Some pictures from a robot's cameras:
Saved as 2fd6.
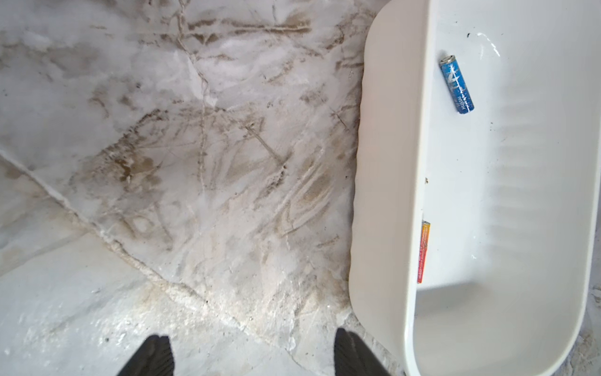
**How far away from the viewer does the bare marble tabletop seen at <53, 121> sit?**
13.9 cm.

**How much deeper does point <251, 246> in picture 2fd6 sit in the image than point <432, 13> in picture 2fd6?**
3.7 cm.

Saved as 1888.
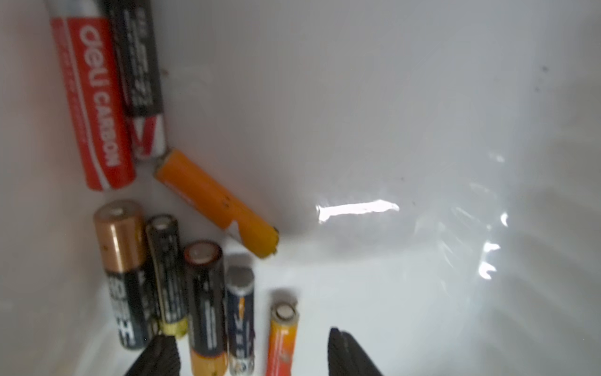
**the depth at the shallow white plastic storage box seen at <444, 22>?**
9.4 cm.

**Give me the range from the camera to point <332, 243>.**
12.0 cm.

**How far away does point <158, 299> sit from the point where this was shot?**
10.8 cm.

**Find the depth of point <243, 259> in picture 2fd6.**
19.6 cm.

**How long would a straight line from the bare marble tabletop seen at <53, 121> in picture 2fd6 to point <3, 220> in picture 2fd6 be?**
4.9 cm.

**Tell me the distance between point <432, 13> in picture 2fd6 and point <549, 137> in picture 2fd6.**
15.8 cm.

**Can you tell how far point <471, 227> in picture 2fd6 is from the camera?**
29.4 cm.

